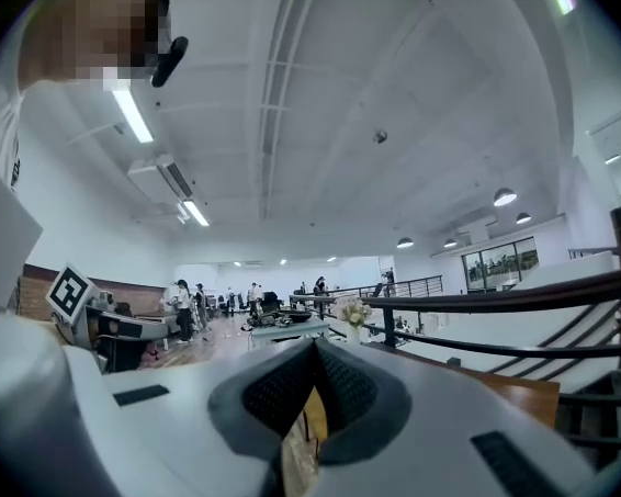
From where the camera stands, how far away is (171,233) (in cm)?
447.9

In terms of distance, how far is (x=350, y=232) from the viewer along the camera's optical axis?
514.8cm

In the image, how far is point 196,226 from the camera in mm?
4590

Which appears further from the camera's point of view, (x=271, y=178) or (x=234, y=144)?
(x=271, y=178)

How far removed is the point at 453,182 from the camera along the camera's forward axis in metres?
3.235

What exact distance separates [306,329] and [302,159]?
284.0 centimetres

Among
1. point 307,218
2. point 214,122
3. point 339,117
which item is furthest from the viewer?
point 307,218

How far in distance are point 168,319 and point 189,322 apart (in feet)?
2.106

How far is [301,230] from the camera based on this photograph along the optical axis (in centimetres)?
495.2

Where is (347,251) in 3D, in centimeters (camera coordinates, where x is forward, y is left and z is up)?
(512.1, -115.0, -10.1)

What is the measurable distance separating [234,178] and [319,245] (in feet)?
9.732

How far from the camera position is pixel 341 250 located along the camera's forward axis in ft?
16.738

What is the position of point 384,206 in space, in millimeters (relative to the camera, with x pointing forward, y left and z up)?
(4575, -2167, 1244)

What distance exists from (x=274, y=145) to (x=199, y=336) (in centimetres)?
504.2

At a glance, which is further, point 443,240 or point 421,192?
point 443,240

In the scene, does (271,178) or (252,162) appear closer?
(252,162)

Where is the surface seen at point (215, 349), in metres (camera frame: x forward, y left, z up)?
(3.023, 2.109, -2.190)

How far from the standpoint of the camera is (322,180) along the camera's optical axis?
3544mm

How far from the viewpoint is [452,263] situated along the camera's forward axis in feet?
17.489

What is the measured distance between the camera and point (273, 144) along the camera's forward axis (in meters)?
2.365

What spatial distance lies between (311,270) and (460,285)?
19.790 feet

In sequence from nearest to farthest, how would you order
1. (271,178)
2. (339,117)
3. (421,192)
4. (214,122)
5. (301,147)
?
(214,122) < (339,117) < (301,147) < (271,178) < (421,192)

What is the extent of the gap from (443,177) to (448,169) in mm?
277
